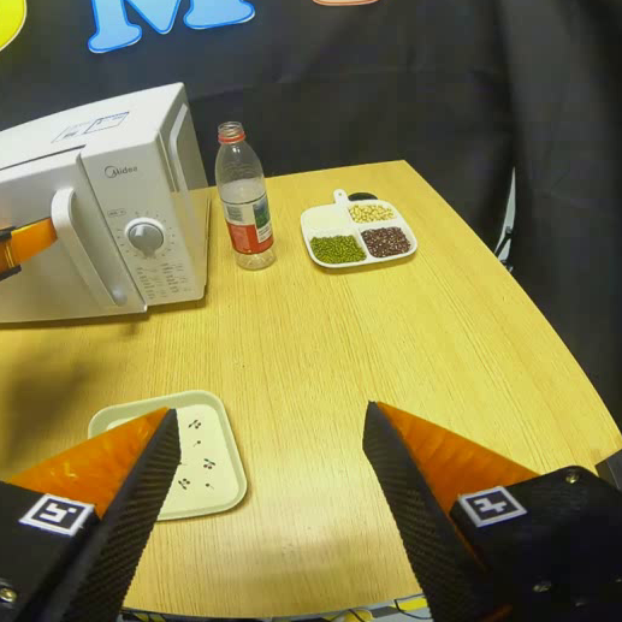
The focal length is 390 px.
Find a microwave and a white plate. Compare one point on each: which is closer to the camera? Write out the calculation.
Microwave: at (94, 166), depth ~ 35.6 cm
White plate: at (324, 220), depth ~ 59.3 cm
Depths: 35.6 < 59.3
Closer to the camera: microwave
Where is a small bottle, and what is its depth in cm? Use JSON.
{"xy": [238, 166], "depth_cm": 45.5}
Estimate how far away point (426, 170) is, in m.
0.773
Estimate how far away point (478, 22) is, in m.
0.568
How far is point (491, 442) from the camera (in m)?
0.281
